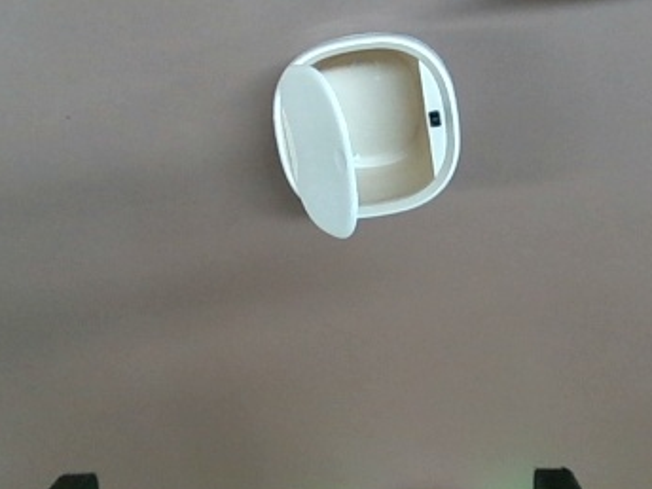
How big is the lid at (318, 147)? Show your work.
Physical size ≈ 12.3 cm
Edges: (302, 66), (336, 236)
Size in pixels = √((336 - 302)² + (236 - 66)²) = 173 px
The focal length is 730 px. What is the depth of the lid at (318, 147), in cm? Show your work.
Distance = focal length · physical size / size in pixels = 730 · 12.3 / 173 = 51.9 cm
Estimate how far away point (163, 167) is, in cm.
67.7
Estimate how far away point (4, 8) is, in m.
0.637
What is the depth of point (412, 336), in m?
0.726
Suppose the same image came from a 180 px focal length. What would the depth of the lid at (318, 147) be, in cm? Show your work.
Distance = focal length · physical size / size in pixels = 180 · 12.3 / 173 = 12.8 cm
